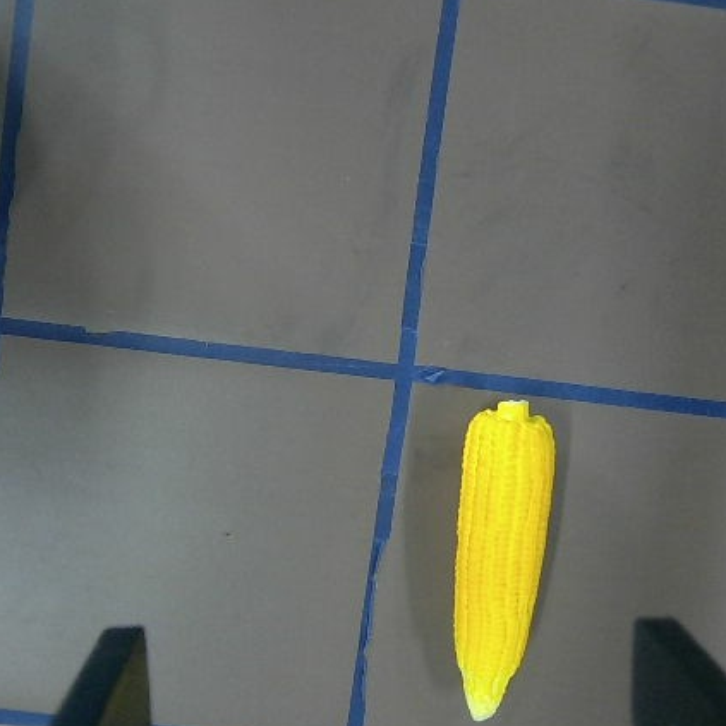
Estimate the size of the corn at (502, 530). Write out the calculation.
Physical span ≈ 18.6 cm
Opposite edges: (487, 719), (514, 400)
Apparent span = √((514 - 487)² + (719 - 400)²) = 320 px
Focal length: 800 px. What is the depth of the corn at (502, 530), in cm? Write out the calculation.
Depth = focal length × physical span / apparent span = 800 × 18.6 / 320 = 46.5 cm
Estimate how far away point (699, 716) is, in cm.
11.9
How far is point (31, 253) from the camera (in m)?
0.461
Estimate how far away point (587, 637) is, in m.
0.486
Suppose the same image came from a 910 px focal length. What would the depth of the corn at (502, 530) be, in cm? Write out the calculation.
Depth = focal length × physical span / apparent span = 910 × 18.6 / 320 = 52.9 cm
